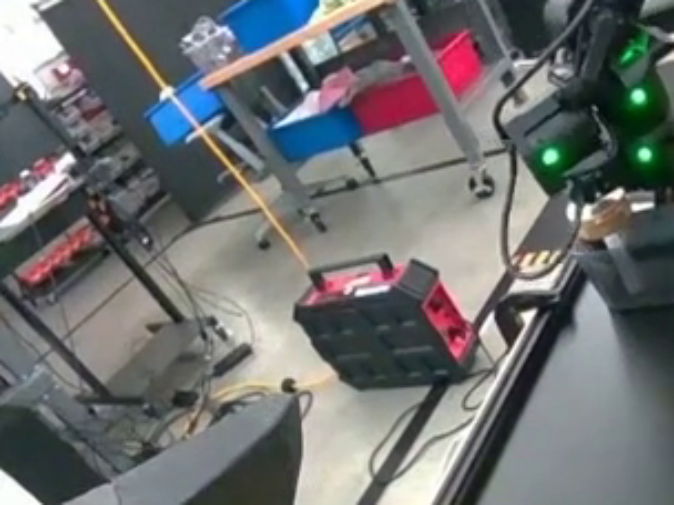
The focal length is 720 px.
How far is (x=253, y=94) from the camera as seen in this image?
3.761m

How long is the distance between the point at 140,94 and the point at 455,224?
2531 mm

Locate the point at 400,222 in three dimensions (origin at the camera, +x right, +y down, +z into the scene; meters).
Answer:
(0.318, -0.144, 3.542)

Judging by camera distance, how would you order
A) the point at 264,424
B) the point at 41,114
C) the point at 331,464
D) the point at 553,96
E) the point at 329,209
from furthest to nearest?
the point at 329,209
the point at 41,114
the point at 331,464
the point at 553,96
the point at 264,424

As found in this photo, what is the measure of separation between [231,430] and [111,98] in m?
4.986

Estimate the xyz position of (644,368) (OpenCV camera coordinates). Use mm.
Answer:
(277, 105, 612)

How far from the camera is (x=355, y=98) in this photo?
3.495m

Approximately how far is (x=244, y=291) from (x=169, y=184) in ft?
4.944

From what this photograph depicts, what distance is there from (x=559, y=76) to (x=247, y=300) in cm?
330.7

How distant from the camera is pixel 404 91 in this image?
3332 mm

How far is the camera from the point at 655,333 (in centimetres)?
63.9

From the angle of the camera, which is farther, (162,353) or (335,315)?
(162,353)

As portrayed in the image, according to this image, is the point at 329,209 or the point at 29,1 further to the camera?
the point at 29,1

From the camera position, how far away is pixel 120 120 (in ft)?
15.860

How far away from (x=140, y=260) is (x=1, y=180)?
0.701 meters

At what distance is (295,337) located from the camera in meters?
3.158

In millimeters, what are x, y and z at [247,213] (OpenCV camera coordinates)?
(-596, -260, 5130)

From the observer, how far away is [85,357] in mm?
4021

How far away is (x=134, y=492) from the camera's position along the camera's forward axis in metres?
0.075

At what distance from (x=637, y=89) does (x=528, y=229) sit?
2308 mm

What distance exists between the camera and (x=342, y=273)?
2363 mm

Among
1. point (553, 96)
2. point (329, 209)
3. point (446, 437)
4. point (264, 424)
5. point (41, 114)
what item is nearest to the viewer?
point (264, 424)

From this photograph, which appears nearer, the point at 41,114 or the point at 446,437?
the point at 446,437
